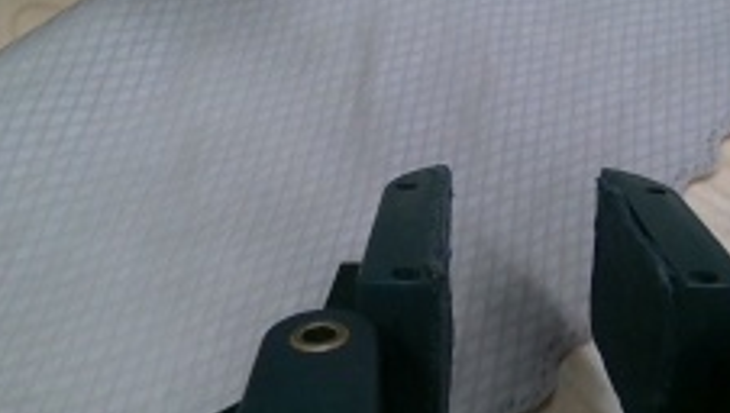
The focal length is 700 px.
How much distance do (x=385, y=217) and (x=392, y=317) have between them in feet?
0.052

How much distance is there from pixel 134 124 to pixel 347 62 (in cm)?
4.4

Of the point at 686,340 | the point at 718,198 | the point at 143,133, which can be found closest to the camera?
the point at 686,340

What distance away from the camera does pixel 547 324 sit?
11.6 centimetres

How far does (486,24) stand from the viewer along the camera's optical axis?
0.497 ft

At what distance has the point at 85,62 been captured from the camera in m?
0.158

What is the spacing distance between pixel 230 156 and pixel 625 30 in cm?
8.7

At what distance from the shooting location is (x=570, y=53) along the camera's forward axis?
0.476 feet

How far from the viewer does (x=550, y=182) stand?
0.130 meters

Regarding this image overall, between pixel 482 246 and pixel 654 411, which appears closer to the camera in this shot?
pixel 654 411

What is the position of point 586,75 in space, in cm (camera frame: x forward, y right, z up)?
(14.1, 4.6, 2.7)

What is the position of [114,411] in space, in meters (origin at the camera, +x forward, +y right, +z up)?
(0.119, -0.039, -0.033)

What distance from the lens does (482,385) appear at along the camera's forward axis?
4.42 inches

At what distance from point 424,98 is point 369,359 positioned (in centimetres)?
8.6

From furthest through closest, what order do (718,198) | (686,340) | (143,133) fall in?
(143,133)
(718,198)
(686,340)

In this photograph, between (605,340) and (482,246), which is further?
(482,246)

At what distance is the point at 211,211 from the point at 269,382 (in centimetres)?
7.5

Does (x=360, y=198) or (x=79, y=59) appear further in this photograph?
(x=79, y=59)

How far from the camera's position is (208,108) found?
148mm

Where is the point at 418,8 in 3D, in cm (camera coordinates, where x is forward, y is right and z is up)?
(15.6, 1.2, 4.4)

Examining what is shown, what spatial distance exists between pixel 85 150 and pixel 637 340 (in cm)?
11.3

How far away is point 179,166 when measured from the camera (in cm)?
14.2

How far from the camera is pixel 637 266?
7.6 cm
